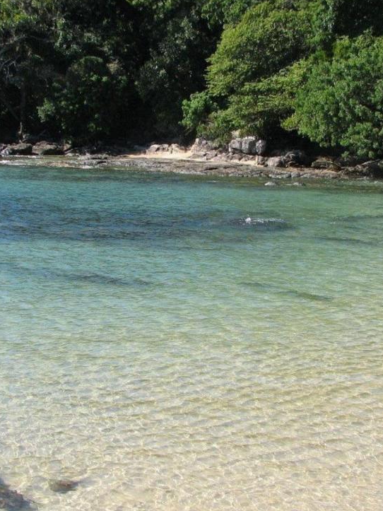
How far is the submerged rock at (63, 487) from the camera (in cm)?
474.6
